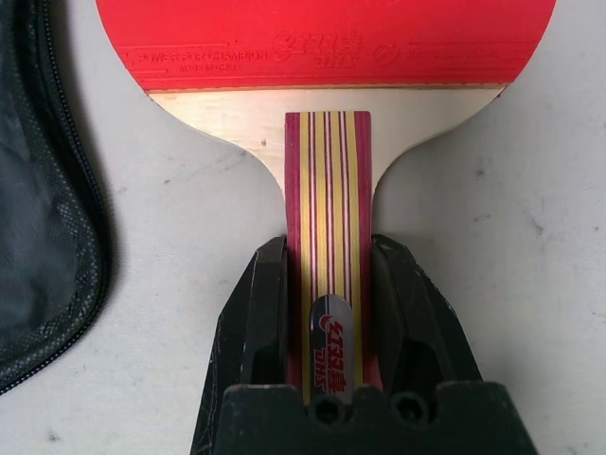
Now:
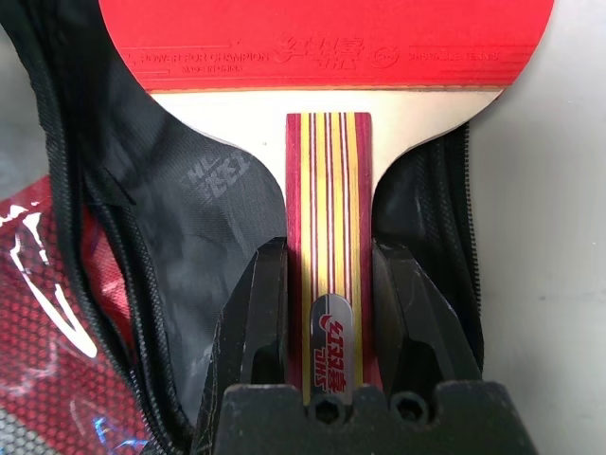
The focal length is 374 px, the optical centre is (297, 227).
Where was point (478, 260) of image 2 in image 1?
[104, 169]
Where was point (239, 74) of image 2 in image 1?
moved
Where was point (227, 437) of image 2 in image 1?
on the gripper
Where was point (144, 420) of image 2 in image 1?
out of view
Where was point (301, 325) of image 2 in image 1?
moved
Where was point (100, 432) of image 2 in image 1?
out of view
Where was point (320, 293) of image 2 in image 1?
moved
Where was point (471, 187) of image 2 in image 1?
[87, 104]
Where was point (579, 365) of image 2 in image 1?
[200, 241]
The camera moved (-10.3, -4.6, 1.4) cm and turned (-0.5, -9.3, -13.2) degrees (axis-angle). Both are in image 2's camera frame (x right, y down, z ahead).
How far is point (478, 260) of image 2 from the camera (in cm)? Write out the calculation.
Match in image 1: (104, 169)
Lens distortion: small
Corrected for the turn = (104, 169) rotated by (0.5, 9.3, 13.2) degrees = (192, 136)
Shift in x = 192 - 478 = -286 px
Pixels from centre = 192 - 297 = -105 px
Depth = (focal length * move right - pixels from centre * move ahead) / shift = (374 * (-10.3) - (-105) * 1.4) / (-286) = (-3852.2 - (-147)) / (-286) = -3705.2 / (-286) = 13.0 cm
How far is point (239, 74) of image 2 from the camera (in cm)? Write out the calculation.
Match in image 1: it moved, so can't triangulate
Depth ~ 11.7 cm
